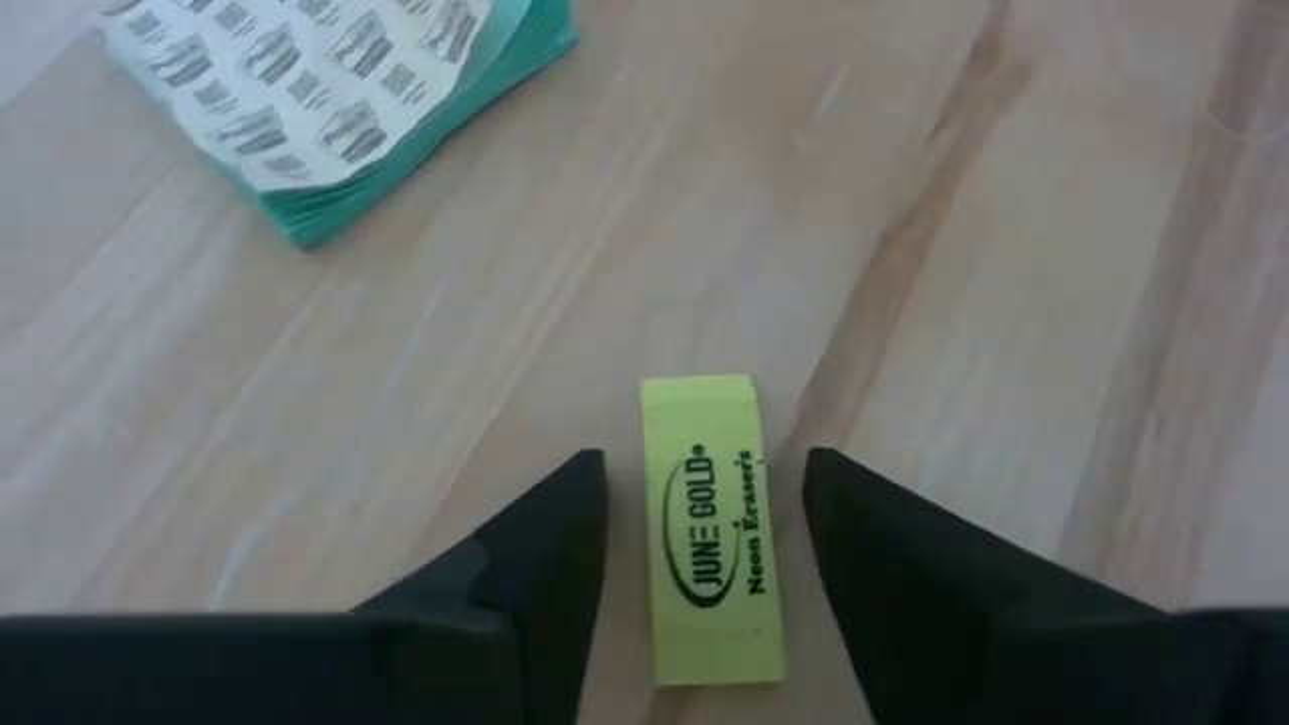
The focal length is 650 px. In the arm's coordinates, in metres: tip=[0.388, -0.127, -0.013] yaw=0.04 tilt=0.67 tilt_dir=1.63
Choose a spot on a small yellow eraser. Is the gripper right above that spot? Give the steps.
Small yellow eraser: at (711, 528)
Spot straight below the gripper: (709, 482)
Error right in the image ≈ 0.000 m
Error up in the image ≈ -0.007 m
Image right, in the arm's axes = (cos(yaw), sin(yaw)) = (cos(0.04), sin(0.04)) = (0.999, 0.040)
Image up, in the arm's axes = (-sin(yaw), cos(yaw)) = (-0.040, 0.999)
Move = error right × image right + error up × image up = 0.000 × (0.999, 0.040) + (-0.007) × (-0.040, 0.999) = (0.000, -0.007) m
Goal = tip + move = (0.388, -0.127) + (0.000, -0.007) = (0.388, -0.134) m
Distance to move = √(0.000² + (-0.007)²) = 0.007 m
Lined up (within 0.02 m)? 0.007 < 0.02, so yes
